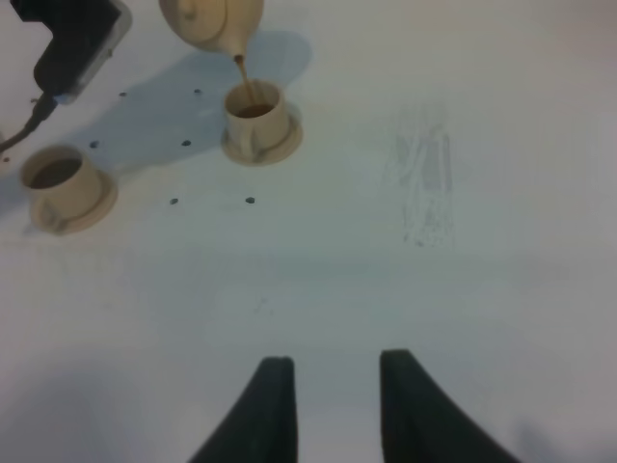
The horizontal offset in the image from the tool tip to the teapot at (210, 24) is 7.0 cm left.
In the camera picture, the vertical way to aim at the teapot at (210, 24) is up.
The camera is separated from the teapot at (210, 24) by 40.7 cm.
